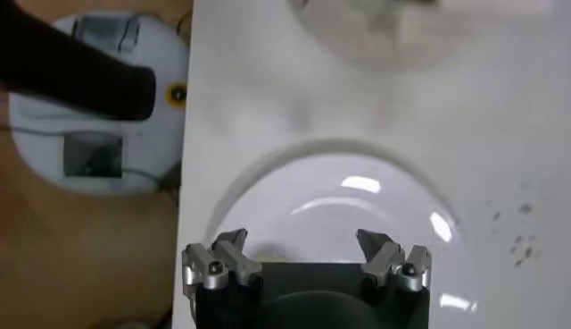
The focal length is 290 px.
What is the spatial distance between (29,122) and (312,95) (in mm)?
914

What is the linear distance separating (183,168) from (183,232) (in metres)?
0.079

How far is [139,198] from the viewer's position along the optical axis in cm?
107.0

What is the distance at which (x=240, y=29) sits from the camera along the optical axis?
39.0cm

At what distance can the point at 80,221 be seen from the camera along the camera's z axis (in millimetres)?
1050

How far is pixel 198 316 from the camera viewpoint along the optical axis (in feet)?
0.423

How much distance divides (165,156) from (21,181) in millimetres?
641

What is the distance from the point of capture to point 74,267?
1.031 m

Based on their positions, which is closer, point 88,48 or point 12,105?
point 88,48

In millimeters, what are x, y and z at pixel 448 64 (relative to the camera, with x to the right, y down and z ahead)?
(219, -138, 398)

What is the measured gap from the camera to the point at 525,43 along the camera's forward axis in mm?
407

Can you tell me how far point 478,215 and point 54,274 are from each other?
1298mm

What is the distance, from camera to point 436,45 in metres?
0.400

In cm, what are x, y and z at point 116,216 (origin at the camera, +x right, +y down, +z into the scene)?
(-62.8, 18.5, 105.8)

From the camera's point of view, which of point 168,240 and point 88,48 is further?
point 168,240

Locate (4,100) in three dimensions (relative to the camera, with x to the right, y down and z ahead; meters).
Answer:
(-1.062, -0.243, 1.087)

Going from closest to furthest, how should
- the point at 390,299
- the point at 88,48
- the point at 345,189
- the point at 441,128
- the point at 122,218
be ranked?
the point at 390,299 → the point at 345,189 → the point at 441,128 → the point at 88,48 → the point at 122,218

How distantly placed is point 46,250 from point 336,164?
118.8 cm

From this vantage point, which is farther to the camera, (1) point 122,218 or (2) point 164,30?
(1) point 122,218

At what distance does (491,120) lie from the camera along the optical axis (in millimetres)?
392

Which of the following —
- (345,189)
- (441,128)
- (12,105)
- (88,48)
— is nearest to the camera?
(345,189)

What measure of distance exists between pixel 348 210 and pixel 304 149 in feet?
0.306

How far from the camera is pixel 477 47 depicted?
1.322ft
